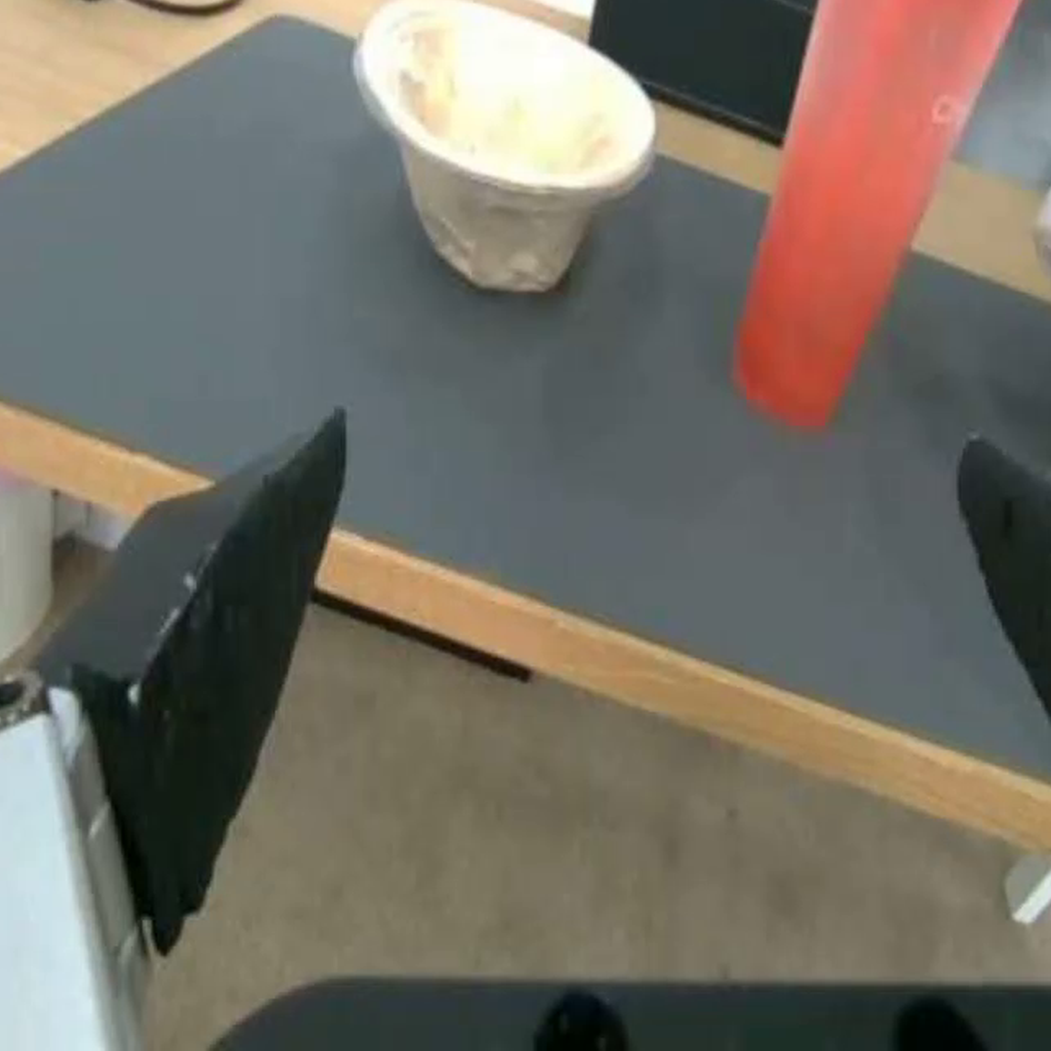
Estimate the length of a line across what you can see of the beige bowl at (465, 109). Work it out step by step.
True span ≈ 14.4 cm
Edge pixels: (366, 29), (592, 212)
Span in the image = √((592 - 366)² + (212 - 29)²) = 291 px
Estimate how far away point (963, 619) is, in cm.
32.1
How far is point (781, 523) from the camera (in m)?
0.334
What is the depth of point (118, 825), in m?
0.076
